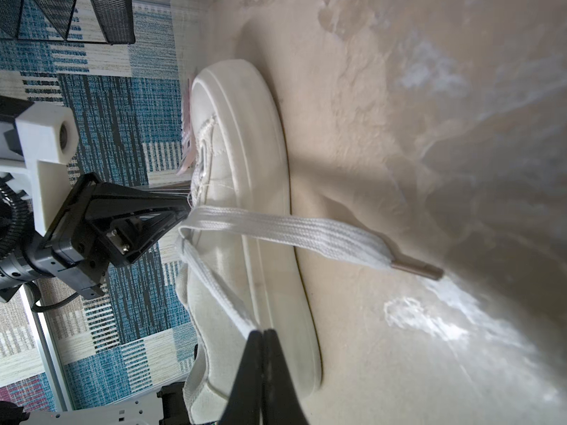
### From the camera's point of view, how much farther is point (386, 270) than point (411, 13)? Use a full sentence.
Point (386, 270) is more remote from the camera than point (411, 13) by 0.027m.

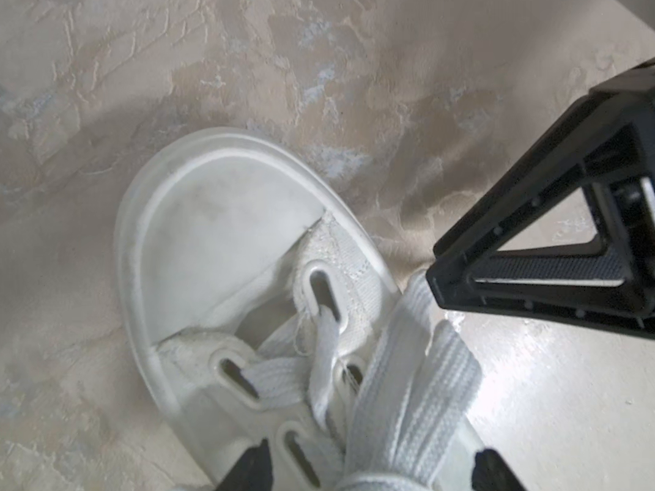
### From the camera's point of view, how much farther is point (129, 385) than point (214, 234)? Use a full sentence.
Point (129, 385) is more remote from the camera than point (214, 234) by 0.040m.

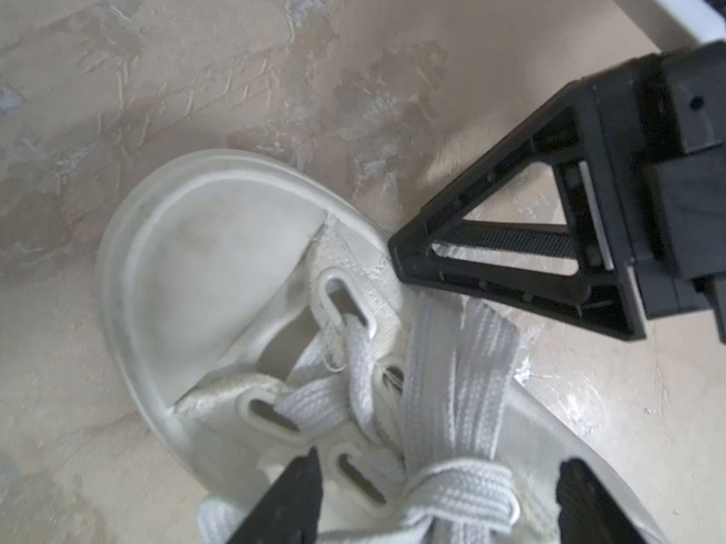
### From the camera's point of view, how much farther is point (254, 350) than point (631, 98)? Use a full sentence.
Point (254, 350) is more remote from the camera than point (631, 98) by 0.044m.

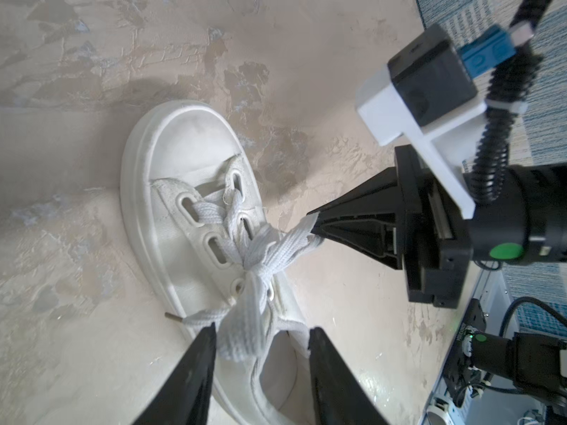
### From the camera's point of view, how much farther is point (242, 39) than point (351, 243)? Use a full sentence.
Point (242, 39) is more remote from the camera than point (351, 243) by 0.036m.

